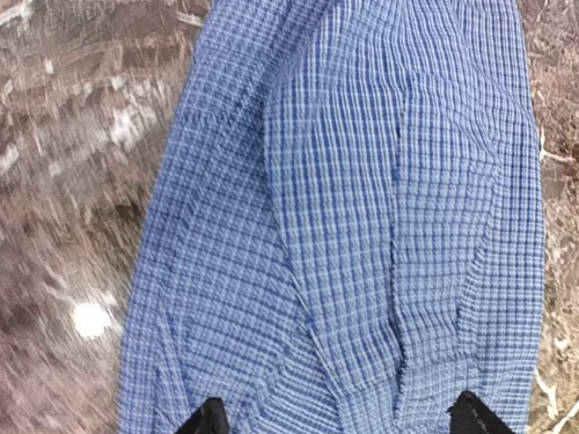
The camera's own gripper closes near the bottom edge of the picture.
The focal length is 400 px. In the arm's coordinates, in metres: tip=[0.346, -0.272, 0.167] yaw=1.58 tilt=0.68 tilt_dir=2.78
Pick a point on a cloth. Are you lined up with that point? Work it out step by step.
Cloth: pixel (339, 267)
Spot straight below the gripper: (273, 346)
Offset right in the picture ≈ 0.038 m
Offset up in the picture ≈ 0.046 m
Picture right, in the arm's axes = (cos(yaw), sin(yaw)) = (cos(1.58), sin(1.58)) = (-0.009, 1.000)
Picture up, in the arm's axes = (-sin(yaw), cos(yaw)) = (-1.000, -0.009)
Move = offset right × picture right + offset up × picture up = 0.038 × (-0.009, 1.000) + 0.046 × (-1.000, -0.009) = (-0.046, 0.038) m
New position = tip + move = (0.346, -0.272) + (-0.046, 0.038) = (0.300, -0.234) m
Length of the move = √((-0.046)² + 0.038²) = 0.060 m
Lined up (within 0.02 m)? 0.060 ≥ 0.02, so no
